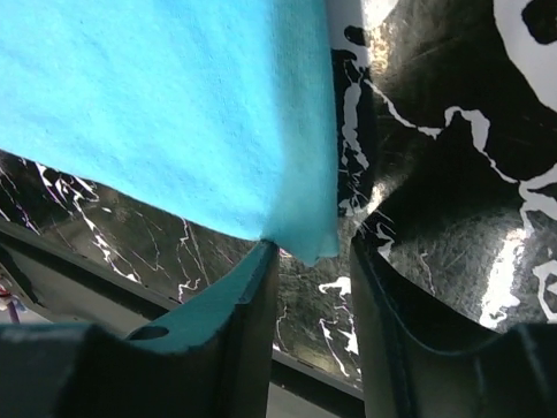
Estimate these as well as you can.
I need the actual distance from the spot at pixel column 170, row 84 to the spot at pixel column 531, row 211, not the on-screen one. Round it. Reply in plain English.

The distance of the spot at pixel column 170, row 84 from the spot at pixel column 531, row 211 is about 10 centimetres.

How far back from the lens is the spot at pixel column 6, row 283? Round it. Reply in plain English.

Looking through the camera, the spot at pixel column 6, row 283 is about 43 centimetres away.

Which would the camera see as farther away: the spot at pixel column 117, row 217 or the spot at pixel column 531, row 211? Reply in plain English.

Between the spot at pixel column 117, row 217 and the spot at pixel column 531, row 211, the more distant from the lens is the spot at pixel column 117, row 217.

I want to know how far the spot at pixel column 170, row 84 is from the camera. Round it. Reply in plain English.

By my estimate, the spot at pixel column 170, row 84 is 13 centimetres from the camera.

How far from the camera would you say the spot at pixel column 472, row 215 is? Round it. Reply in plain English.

The photo places the spot at pixel column 472, row 215 at a depth of 12 centimetres.

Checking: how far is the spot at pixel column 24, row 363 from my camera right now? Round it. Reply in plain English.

The range from the camera to the spot at pixel column 24, row 363 is 3 centimetres.

